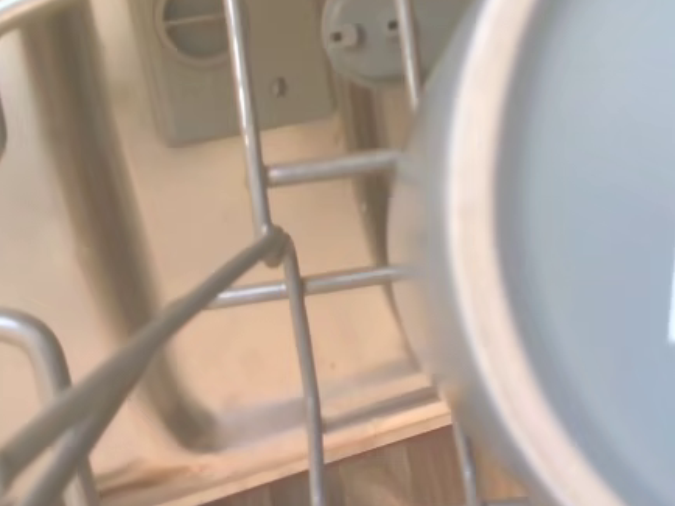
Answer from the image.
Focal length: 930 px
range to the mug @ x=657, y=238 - 8cm.
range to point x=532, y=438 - 8cm.
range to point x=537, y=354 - 8cm.
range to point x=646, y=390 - 8cm.
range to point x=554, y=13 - 8cm.
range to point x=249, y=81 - 18cm.
